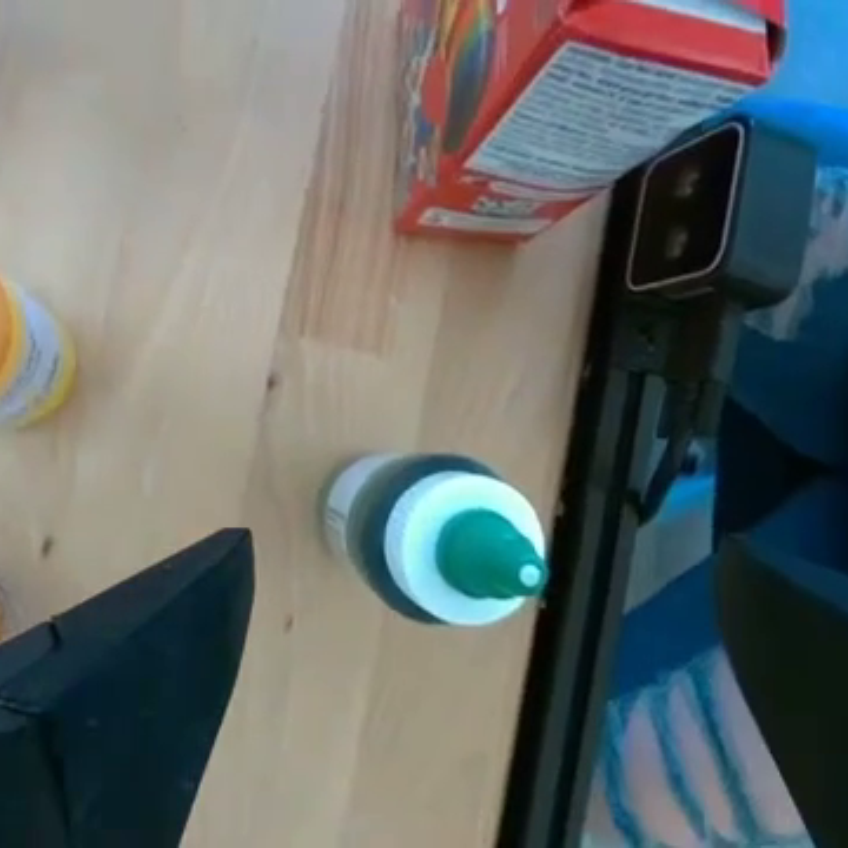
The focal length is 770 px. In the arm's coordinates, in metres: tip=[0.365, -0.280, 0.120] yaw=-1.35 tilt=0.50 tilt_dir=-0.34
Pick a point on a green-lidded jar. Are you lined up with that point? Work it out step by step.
Green-lidded jar: pixel (432, 526)
Going straight down, the gripper lands at: (433, 552)
Error right in the image ≈ 0.001 m
Error up in the image ≈ 0.004 m
Image right, in the arm's axes = (cos(yaw), sin(yaw)) = (cos(-1.35), sin(-1.35)) = (0.219, -0.976)
Image up, in the arm's axes = (-sin(yaw), cos(yaw)) = (0.976, 0.219)
Move = error right · image right + error up · image up = 0.001 · (0.219, -0.976) + 0.004 · (0.976, 0.219) = (0.004, 0.000) m
New position = tip + move = (0.365, -0.280) + (0.004, 0.000) = (0.369, -0.280) m
Length of the move = √(0.004² + 0.000²) = 0.004 m
Lined up (within 0.02 m)? 0.004 < 0.02, so yes
